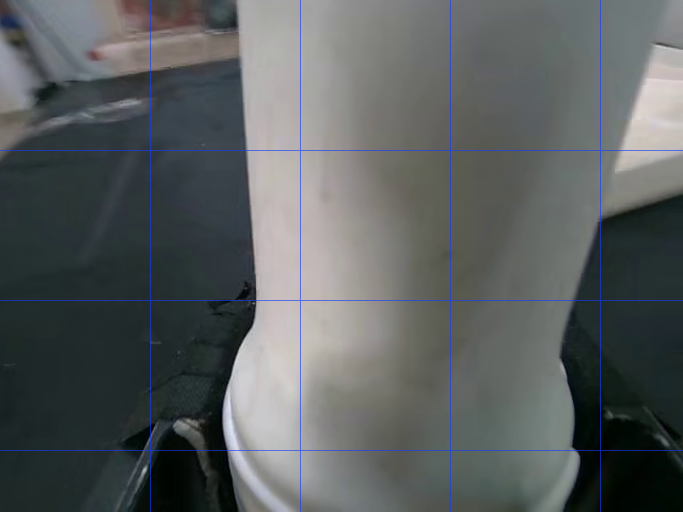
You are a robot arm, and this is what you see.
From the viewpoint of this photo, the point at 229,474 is 6 cm away.
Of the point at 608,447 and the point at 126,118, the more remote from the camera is the point at 126,118.
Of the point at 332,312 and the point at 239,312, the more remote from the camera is the point at 239,312.
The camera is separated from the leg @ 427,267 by 5 cm.
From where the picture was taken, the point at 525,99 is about 4 cm away.
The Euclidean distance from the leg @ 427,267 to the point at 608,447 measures 4 cm.
